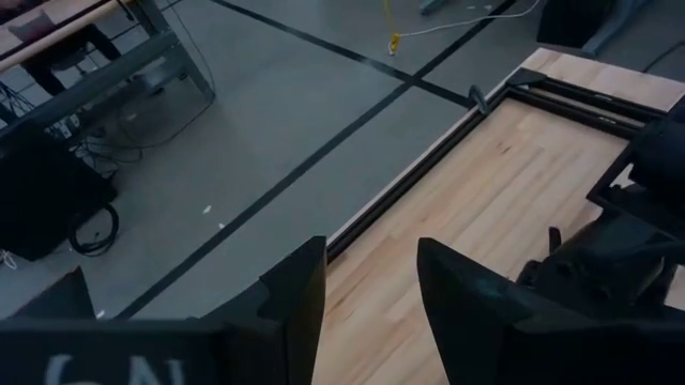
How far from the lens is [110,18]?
244.8cm

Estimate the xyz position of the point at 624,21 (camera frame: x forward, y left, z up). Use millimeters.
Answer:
(1963, -1600, 996)

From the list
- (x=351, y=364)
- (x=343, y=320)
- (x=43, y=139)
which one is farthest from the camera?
(x=43, y=139)

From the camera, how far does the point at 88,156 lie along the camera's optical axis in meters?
2.56

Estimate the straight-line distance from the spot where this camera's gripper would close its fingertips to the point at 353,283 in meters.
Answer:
0.49

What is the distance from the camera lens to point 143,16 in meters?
2.24

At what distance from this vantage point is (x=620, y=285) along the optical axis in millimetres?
234

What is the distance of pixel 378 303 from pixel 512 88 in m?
0.54

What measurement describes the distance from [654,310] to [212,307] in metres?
1.60

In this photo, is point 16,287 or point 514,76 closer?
point 514,76

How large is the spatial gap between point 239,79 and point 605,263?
2832mm

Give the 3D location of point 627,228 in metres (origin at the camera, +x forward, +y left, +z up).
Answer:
(0.246, -0.203, -0.024)

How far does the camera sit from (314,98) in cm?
231.7

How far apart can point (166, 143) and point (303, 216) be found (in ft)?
4.42

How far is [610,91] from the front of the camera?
2.229 ft

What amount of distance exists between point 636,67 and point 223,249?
236.5cm

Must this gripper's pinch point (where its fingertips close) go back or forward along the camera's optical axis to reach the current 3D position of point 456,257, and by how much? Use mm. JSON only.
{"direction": "back", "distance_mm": 20}

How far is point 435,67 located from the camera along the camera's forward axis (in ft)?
7.25

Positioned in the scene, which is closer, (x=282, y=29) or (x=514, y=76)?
(x=514, y=76)

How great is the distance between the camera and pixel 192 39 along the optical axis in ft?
11.03

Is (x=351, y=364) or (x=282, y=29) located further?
(x=282, y=29)

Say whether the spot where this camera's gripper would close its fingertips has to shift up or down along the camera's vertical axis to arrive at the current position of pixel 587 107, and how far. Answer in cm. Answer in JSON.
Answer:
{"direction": "up", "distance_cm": 19.0}

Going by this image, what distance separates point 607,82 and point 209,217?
5.944 feet

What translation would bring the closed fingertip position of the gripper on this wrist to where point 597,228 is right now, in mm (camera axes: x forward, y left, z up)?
(148, -180, -6)

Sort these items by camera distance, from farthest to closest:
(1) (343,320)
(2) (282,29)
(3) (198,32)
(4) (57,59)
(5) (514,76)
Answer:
(3) (198,32) > (2) (282,29) > (4) (57,59) > (5) (514,76) > (1) (343,320)

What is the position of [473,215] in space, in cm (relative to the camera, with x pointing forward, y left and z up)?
(59.9, -22.3, -3.4)

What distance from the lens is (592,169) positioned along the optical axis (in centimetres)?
59.5
